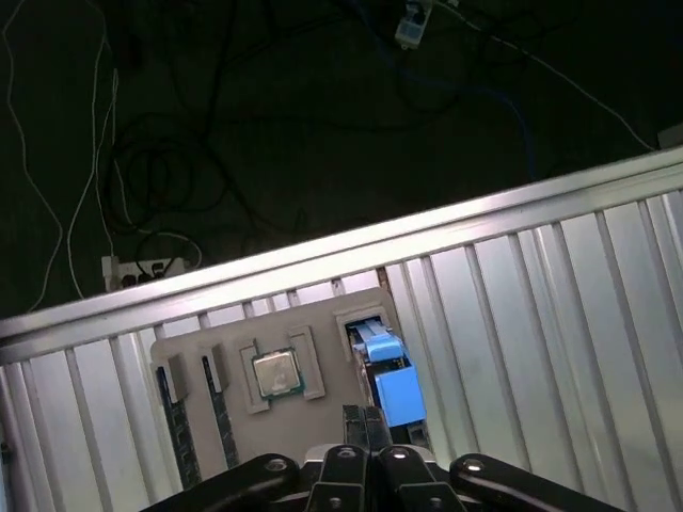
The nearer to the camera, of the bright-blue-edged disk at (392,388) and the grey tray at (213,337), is the bright-blue-edged disk.
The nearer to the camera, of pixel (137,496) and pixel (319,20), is pixel (137,496).
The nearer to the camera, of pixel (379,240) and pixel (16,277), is pixel (379,240).
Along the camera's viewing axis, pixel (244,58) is 1.21 meters out.
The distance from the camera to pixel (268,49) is 1.21 meters.
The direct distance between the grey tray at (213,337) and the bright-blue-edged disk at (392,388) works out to 0.20 meters.
